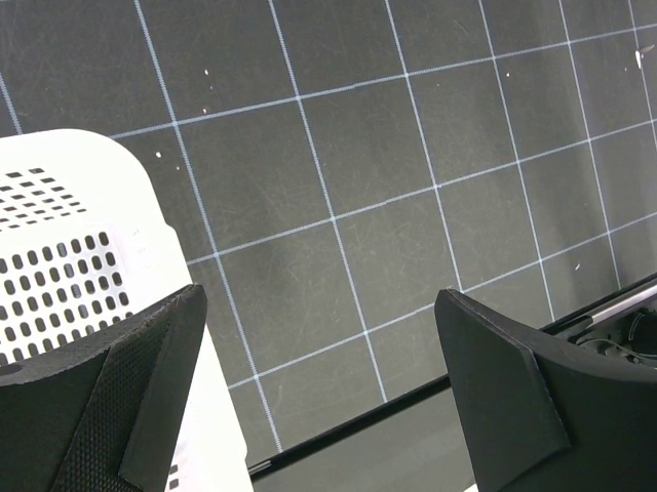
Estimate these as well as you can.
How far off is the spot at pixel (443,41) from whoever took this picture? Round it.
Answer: approx. 39 centimetres
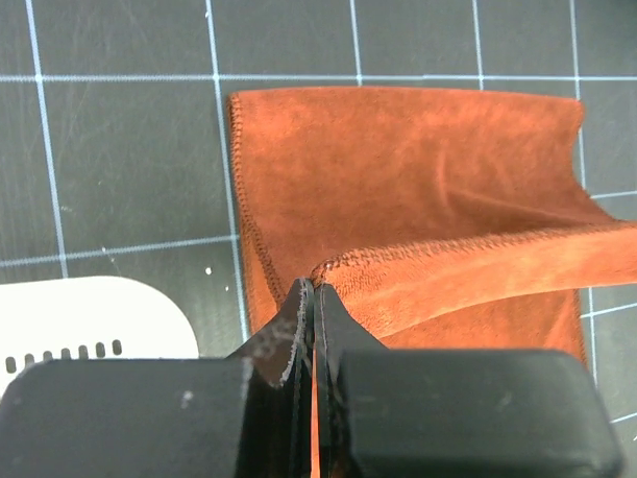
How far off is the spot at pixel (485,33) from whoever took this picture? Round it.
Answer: approx. 34 centimetres
